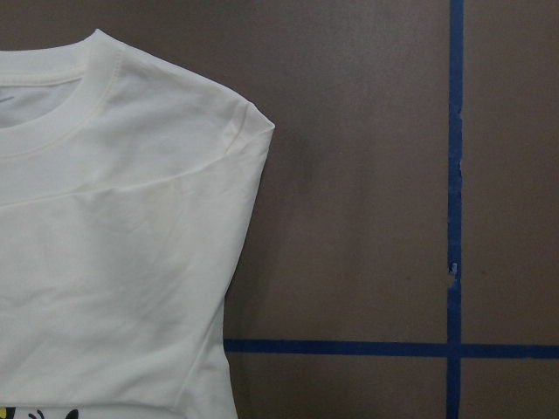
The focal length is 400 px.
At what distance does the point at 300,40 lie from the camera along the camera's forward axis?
1.009ft

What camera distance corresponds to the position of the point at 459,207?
0.298m

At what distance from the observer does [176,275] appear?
0.985 feet

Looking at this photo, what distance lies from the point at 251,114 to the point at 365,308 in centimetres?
16.6

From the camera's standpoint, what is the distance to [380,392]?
294 millimetres

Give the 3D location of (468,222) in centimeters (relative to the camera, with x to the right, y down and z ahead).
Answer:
(13.9, 1.0, 29.8)

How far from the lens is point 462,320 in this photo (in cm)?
29.5

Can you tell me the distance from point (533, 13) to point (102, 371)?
16.39 inches

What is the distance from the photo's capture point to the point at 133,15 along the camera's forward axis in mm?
311

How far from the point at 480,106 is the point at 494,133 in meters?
0.022

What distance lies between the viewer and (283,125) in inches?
12.02

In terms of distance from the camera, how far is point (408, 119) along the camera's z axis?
11.91 inches

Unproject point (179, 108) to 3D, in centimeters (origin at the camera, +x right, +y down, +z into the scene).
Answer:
(-7.7, -7.6, 30.7)

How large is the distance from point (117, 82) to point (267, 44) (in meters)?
0.118

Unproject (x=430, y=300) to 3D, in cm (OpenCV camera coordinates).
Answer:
(11.0, 6.8, 29.6)

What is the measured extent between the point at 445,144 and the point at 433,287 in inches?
4.19

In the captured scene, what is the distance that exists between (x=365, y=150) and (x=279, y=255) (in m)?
0.102

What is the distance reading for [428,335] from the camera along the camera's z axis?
0.968 feet
